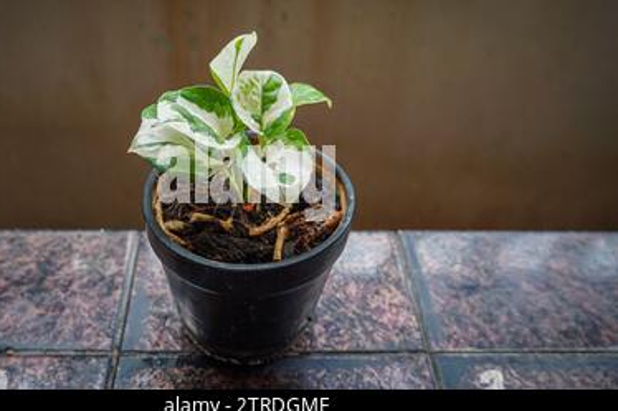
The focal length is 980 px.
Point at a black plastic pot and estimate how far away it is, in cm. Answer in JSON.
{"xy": [245, 289], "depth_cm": 56.4}
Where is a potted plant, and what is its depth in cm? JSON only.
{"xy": [242, 205], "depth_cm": 59.9}
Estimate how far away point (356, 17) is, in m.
0.884
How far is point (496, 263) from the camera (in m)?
0.719
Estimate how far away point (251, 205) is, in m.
0.599
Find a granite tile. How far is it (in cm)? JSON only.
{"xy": [275, 373], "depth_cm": 64.0}
